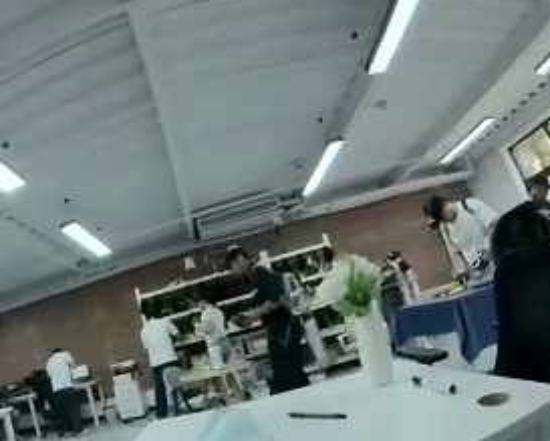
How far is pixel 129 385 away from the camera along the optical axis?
370.1cm

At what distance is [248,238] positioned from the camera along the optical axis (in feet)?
16.950

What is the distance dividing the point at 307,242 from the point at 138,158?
311.3 cm

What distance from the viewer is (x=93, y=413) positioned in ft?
10.875

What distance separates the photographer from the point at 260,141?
147.30 inches

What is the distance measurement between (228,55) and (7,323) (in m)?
4.984

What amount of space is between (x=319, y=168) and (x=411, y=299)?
7.325 ft

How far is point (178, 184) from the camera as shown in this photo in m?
3.468

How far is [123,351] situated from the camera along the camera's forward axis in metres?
3.969

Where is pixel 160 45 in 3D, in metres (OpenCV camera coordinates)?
(-0.670, -1.257, 2.032)

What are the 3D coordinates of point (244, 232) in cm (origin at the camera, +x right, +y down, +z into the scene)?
(-48.0, 19.0, 521.5)

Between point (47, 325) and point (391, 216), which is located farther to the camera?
point (391, 216)

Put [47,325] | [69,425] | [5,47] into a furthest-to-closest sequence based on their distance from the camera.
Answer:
[47,325], [69,425], [5,47]

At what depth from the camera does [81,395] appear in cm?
348.1

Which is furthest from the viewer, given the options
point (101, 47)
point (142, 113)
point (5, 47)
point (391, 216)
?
point (391, 216)

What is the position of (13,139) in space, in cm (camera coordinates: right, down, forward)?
(-193.5, -81.0, 189.0)

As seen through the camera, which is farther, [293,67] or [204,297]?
[204,297]

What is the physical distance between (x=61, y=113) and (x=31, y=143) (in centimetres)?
40.0

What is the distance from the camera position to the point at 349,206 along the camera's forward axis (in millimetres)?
5674

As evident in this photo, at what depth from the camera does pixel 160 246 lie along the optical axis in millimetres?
4757

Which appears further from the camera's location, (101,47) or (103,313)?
(103,313)

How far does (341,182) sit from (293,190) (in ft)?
3.297

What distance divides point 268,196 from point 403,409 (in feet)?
14.776
